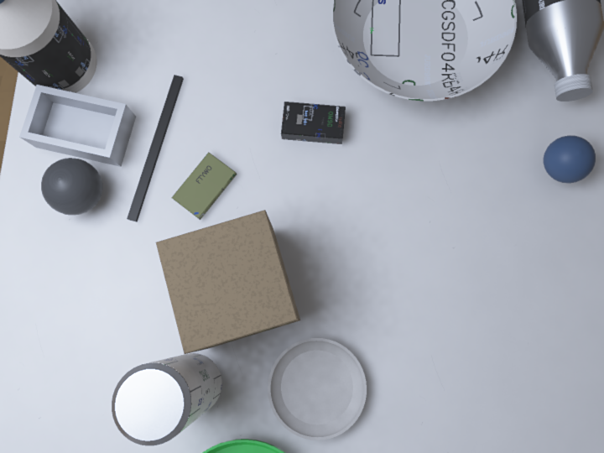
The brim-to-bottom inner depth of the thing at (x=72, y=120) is 1.0 inches.
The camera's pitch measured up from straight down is 10°.
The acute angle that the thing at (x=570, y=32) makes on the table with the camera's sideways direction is 87°.
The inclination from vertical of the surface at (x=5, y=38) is 38°.
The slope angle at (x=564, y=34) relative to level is 38°.
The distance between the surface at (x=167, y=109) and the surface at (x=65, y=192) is 4.9 inches.
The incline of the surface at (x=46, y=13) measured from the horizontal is 54°.
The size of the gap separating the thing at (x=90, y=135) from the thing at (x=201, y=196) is 2.4 inches.
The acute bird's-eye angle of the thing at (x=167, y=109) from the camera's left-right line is 75°.
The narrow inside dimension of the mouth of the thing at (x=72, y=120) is 1.6 inches.
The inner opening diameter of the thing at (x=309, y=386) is 3.2 inches.
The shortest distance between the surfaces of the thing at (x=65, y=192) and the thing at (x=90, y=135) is 0.3 inches.
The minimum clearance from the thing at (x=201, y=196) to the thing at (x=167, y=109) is 1.0 inches.
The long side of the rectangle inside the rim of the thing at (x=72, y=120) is 2.9 inches.
